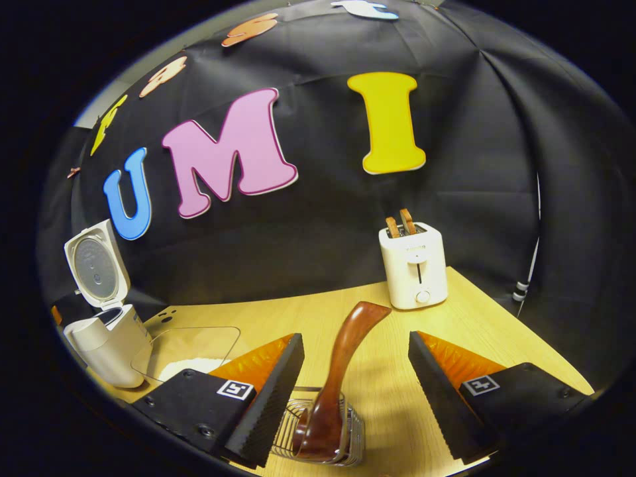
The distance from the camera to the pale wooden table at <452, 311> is 0.332 metres.
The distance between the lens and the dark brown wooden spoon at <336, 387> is 0.132 metres.
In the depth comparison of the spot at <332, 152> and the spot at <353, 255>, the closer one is the spot at <332, 152>.
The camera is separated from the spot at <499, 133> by 0.340 metres.
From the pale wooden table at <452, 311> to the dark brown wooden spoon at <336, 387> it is 0.317 metres.
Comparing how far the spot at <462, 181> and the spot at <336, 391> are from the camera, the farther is the spot at <462, 181>.
